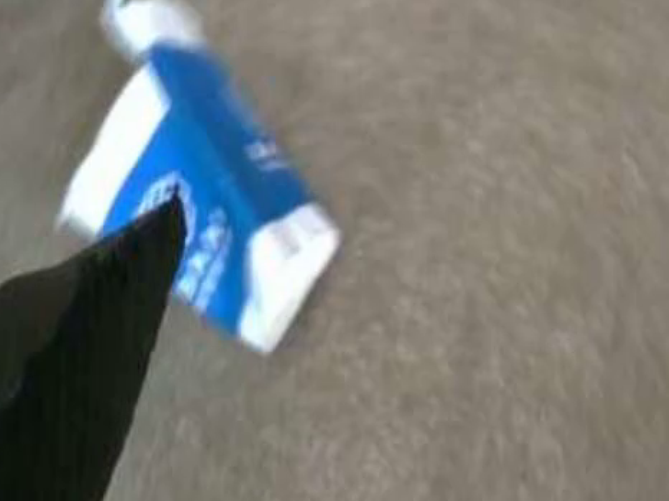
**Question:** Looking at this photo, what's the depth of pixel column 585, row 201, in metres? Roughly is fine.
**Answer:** 0.35 metres.

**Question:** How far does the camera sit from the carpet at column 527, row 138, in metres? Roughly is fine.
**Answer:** 0.36 metres.

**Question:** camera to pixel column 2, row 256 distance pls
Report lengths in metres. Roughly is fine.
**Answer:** 0.38 metres.

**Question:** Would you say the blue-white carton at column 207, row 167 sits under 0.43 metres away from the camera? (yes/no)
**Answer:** Yes.

